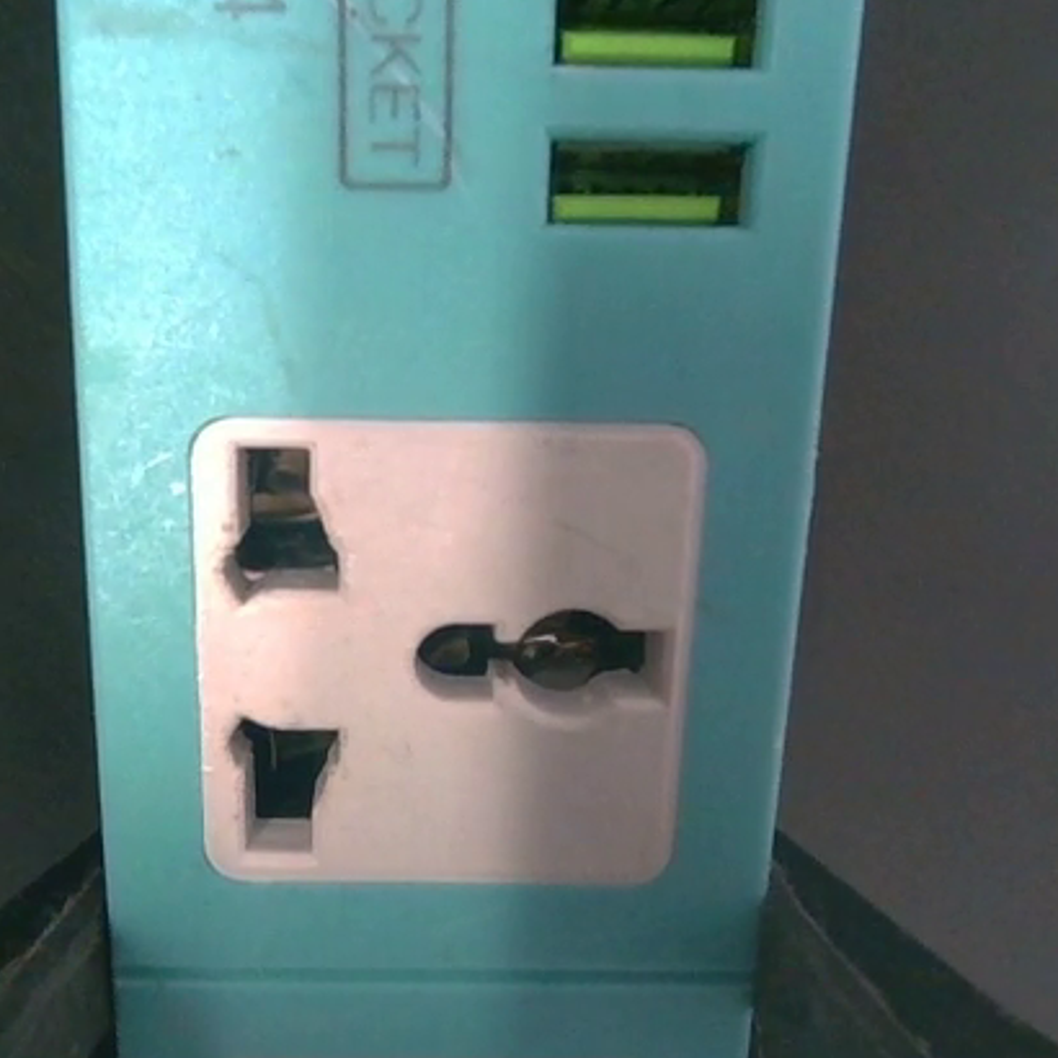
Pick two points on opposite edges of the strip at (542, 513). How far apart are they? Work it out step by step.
True size ~ 5.2 cm
Opposite edges: (83, 513), (808, 513)
Apparent size = 808 - 83 = 725 px
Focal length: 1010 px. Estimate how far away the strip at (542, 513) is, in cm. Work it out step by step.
Distance = focal length * true size / apparent size = 1010 * 5.2 / 725 = 7.2 cm
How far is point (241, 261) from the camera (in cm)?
6.8
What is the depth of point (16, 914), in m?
0.073
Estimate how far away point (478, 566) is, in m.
0.071
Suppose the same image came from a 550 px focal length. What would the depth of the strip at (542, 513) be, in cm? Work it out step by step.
Distance = focal length * true size / apparent size = 550 * 5.2 / 725 = 3.9 cm
